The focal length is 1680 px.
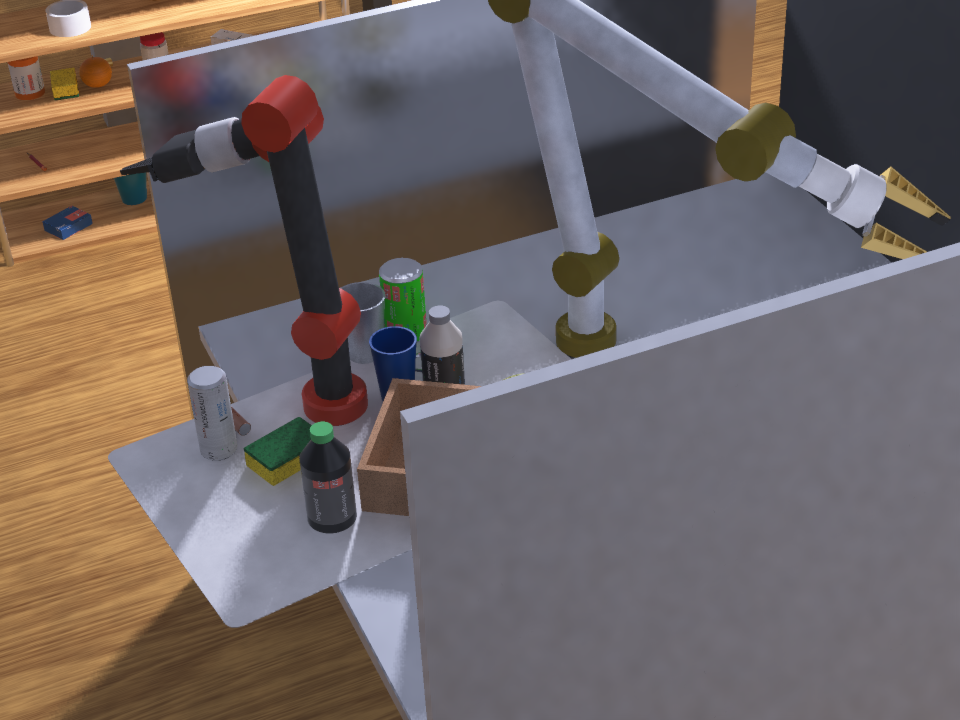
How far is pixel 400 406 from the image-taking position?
239.8 cm

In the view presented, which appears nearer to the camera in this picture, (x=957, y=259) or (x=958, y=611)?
(x=957, y=259)

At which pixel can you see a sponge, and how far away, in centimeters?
[279,451], 232.7 centimeters

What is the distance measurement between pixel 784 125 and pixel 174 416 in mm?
1780

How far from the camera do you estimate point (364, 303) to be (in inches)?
100.09

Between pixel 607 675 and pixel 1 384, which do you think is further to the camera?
pixel 1 384

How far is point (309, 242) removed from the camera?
7.409 ft

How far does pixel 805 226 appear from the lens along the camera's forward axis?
2.80 meters

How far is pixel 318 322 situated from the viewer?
2314mm

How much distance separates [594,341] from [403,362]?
0.30 meters

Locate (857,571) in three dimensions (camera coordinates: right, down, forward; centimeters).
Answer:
(44.6, 25.0, 198.5)

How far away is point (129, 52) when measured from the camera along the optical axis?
4343 millimetres

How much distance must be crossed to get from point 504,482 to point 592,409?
0.11 m

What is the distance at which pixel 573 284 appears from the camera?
2455 millimetres

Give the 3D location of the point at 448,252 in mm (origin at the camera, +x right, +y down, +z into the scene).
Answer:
(-55, -188, 2930)

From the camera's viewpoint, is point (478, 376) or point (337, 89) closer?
point (478, 376)

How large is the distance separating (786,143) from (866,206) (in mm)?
125

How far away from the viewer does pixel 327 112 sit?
8.787ft
